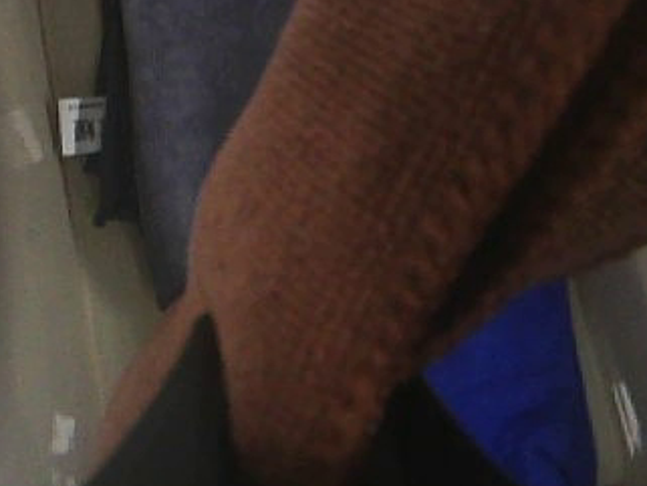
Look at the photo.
From the camera, how far is the folded towel at (504, 39)?
a: 8.9 cm b: 3.5 cm c: 5.6 cm
a

At what distance from the camera does point (597, 329) appear?
a: 44.9 cm b: 68.0 cm
a

Quick one: how much further out is point (549, 392) than point (250, 325)?
a: 8.6 cm b: 16.7 cm c: 4.5 cm d: 32.3 cm
d

distance camera point (539, 378)
a: 42.2 cm b: 89.9 cm
a

depth of point (95, 73)
a: 22.7 cm b: 43.8 cm c: 84.3 cm
b

The folded towel at (504, 39) is how far from point (250, 325)?
a: 16.9 cm b: 7.8 cm c: 3.6 cm
c

Between point (186, 468) and point (597, 329), what's the distance?
a: 185.9 cm b: 38.7 cm c: 84.8 cm d: 407.2 cm
b

